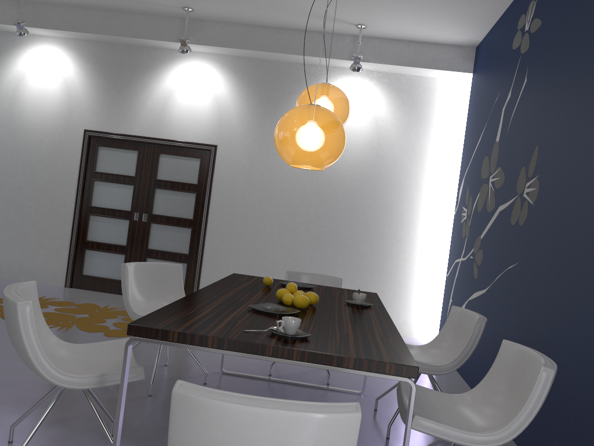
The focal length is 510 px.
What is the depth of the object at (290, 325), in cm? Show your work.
Edge pixels: (276, 322), (301, 322)
Physical span ≈ 10.2 cm
Span in pixels = 301 - 276 = 25 px
Depth = focal length · physical span / span in pixels = 510 · 10.2 / 25 = 208.1 cm
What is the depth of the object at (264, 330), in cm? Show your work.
Edge pixels: (244, 331), (279, 328)
Physical span ≈ 14.4 cm
Span in pixels = √((279 - 244)² + (331 - 328)²) = 35 px
Depth = focal length · physical span / span in pixels = 510 · 14.4 / 35 = 209.8 cm
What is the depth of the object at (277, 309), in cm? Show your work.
Edge pixels: (249, 304), (297, 313)
Physical span ≈ 25.0 cm
Span in pixels = √((297 - 249)² + (313 - 304)²) = 49 px
Depth = focal length · physical span / span in pixels = 510 · 25.0 / 49 = 260.2 cm
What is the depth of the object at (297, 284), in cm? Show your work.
Edge pixels: (278, 281), (313, 287)
Physical span ≈ 26.1 cm
Span in pixels = √((313 - 278)² + (287 - 281)²) = 36 px
Depth = focal length · physical span / span in pixels = 510 · 26.1 / 36 = 369.8 cm
